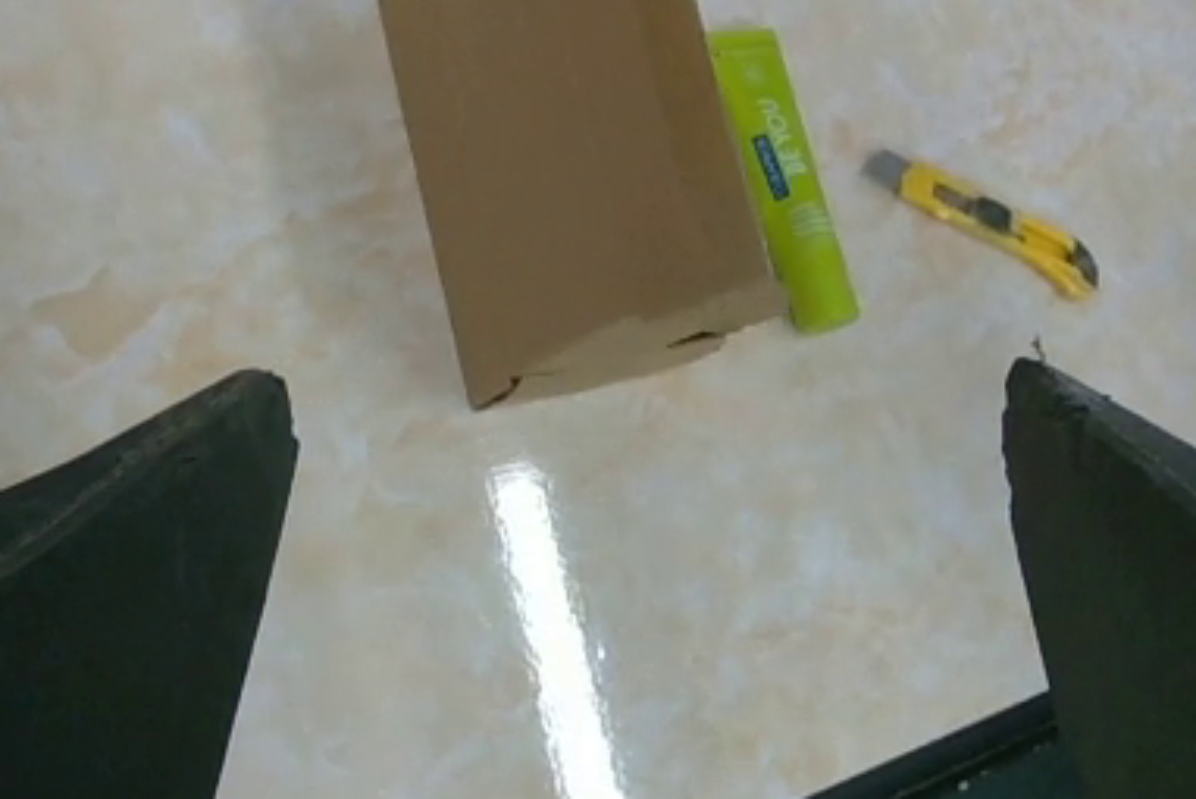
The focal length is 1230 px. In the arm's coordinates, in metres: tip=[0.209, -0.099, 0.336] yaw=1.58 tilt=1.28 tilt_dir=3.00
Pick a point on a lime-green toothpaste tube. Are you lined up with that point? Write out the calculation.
Lime-green toothpaste tube: at (752, 73)
Spot straight below the gripper: (240, 600)
Error right in the picture ≈ 0.203 m
Error up in the picture ≈ 0.245 m
Picture right, in the arm's axes = (cos(yaw), sin(yaw)) = (cos(1.58), sin(1.58)) = (-0.009, 1.000)
Picture up, in the arm's axes = (-sin(yaw), cos(yaw)) = (-1.000, -0.009)
Move = error right · picture right + error up · picture up = 0.203 · (-0.009, 1.000) + 0.245 · (-1.000, -0.009) = (-0.247, 0.201) m
Goal = tip + move = (0.209, -0.099) + (-0.247, 0.201) = (-0.038, 0.102) m
Length of the move = √((-0.247)² + 0.201²) = 0.318 m
Lined up (within 0.02 m)? 0.318 ≥ 0.02, so no
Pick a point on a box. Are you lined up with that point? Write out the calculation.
Box: at (577, 167)
Spot straight below the gripper: (240, 600)
Error right in the picture ≈ 0.070 m
Error up in the picture ≈ 0.124 m
Picture right, in the arm's axes = (cos(yaw), sin(yaw)) = (cos(1.58), sin(1.58)) = (-0.009, 1.000)
Picture up, in the arm's axes = (-sin(yaw), cos(yaw)) = (-1.000, -0.009)
Move = error right · picture right + error up · picture up = 0.070 · (-0.009, 1.000) + 0.124 · (-1.000, -0.009) = (-0.125, 0.069) m
Goal = tip + move = (0.209, -0.099) + (-0.125, 0.069) = (0.084, -0.030) m
Length of the move = √((-0.125)² + 0.069²) = 0.143 m
Lined up (within 0.02 m)? 0.143 ≥ 0.02, so no
